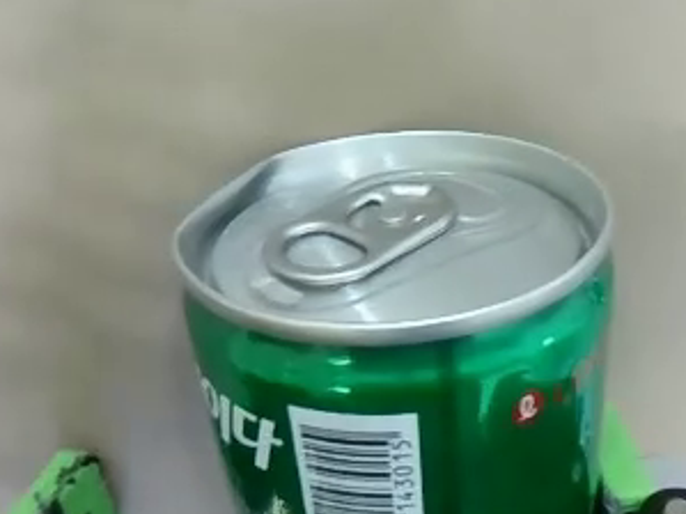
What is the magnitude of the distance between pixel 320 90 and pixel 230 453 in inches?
2.07

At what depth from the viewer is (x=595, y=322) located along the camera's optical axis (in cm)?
9.8

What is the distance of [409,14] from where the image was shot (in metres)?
0.116

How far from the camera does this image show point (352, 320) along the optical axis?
0.296ft

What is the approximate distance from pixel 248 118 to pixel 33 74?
32 mm

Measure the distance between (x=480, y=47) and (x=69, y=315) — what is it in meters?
0.076

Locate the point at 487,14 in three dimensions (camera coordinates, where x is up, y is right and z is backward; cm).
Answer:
(3.5, 2.2, -11.9)

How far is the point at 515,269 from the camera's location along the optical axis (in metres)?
0.096

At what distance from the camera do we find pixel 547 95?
0.413 feet

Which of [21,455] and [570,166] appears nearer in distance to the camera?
[570,166]

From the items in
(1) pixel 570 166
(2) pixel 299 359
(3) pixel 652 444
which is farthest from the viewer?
(3) pixel 652 444

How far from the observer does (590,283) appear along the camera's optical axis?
0.097 metres

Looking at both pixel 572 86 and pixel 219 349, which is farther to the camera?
pixel 572 86

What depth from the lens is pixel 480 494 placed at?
9.5 centimetres

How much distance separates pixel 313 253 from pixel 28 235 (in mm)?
47

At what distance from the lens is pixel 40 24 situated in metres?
0.106

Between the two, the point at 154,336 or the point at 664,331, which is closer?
the point at 154,336

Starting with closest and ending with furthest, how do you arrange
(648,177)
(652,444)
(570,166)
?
(570,166)
(648,177)
(652,444)

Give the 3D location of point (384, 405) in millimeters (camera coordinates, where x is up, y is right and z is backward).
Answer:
(-16, 5, -89)

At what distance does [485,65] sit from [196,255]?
0.053 meters

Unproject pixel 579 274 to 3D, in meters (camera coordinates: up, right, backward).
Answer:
(-0.002, 0.028, -0.095)

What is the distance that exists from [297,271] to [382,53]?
0.039m

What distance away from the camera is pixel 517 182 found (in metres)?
0.112
